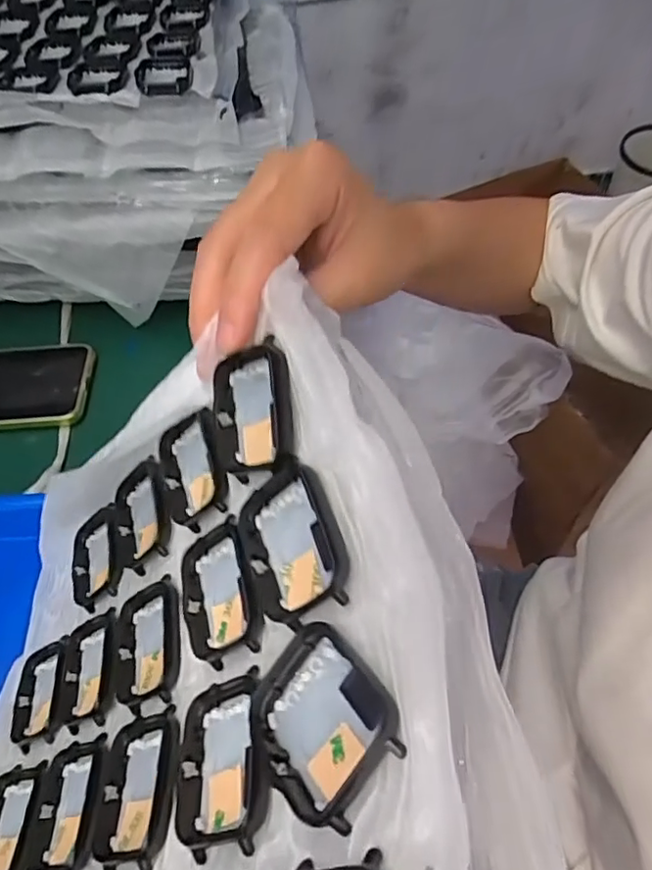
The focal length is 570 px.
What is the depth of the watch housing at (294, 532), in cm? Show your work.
Edge pixels: (294, 459), (343, 605)
Physical span ≈ 4.9 cm
Span in the image = sqrt((343 - 294)^2 + (605 - 459)^2) = 154 px
Distance from the camera = focal length * physical span / span in the image = 570 * 4.9 / 154 = 18.1 cm
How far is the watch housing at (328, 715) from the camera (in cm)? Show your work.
Edge pixels: (371, 668), (278, 792)
Physical span ≈ 4.1 cm
Span in the image = sqrt((371 - 278)^2 + (792 - 668)^2) = 155 px
Distance from the camera = focal length * physical span / span in the image = 570 * 4.1 / 155 = 15.1 cm
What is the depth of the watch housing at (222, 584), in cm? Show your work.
Edge pixels: (223, 523), (255, 651)
Physical span ≈ 4.8 cm
Span in the image = sqrt((255 - 223)^2 + (651 - 523)^2) = 132 px
Distance from the camera = focal length * physical span / span in the image = 570 * 4.8 / 132 = 20.7 cm
